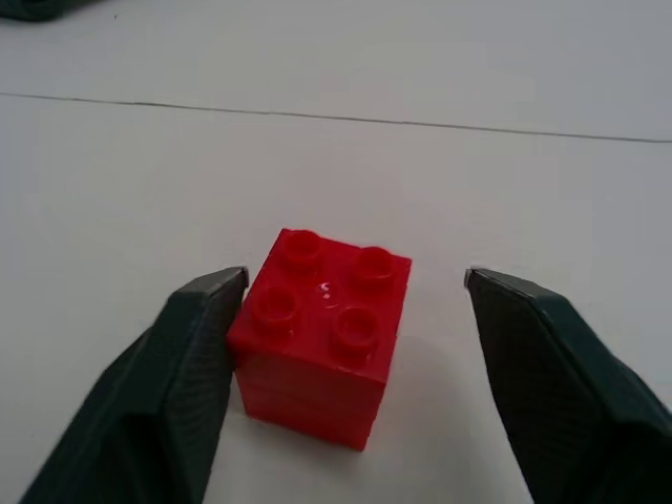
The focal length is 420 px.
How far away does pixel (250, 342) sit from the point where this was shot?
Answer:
Approximately 77 mm
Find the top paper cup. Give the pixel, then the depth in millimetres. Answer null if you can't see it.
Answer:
null
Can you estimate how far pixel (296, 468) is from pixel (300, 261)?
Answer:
Approximately 48 mm
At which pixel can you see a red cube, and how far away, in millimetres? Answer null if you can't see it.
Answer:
(320, 335), 82 mm
